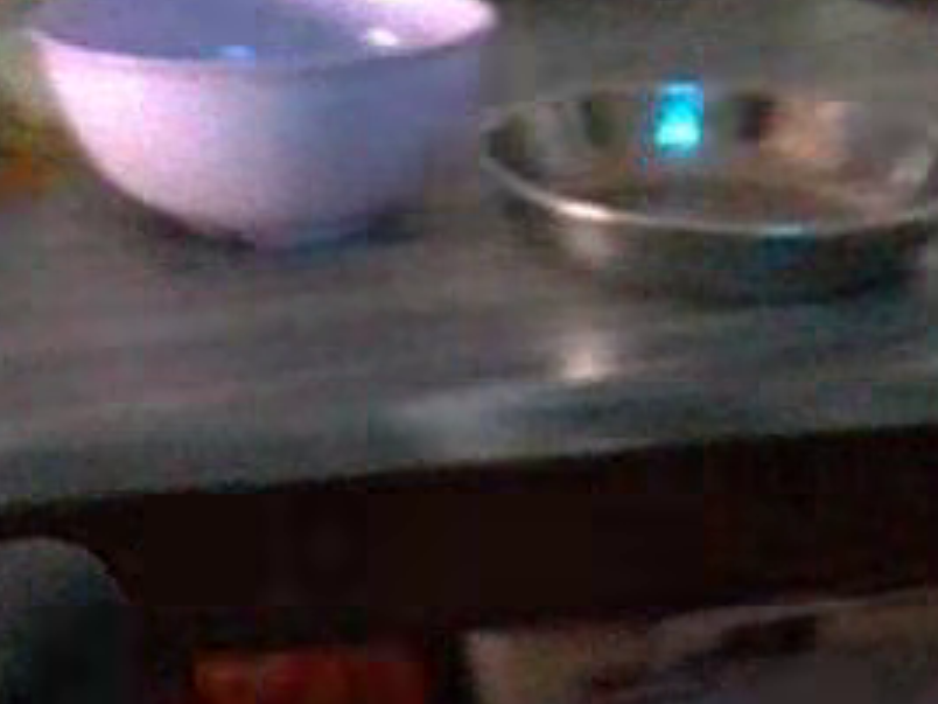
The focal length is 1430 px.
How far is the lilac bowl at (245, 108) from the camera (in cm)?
42.3
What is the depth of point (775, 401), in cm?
36.9
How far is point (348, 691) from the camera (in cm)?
100.0
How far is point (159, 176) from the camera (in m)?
0.41
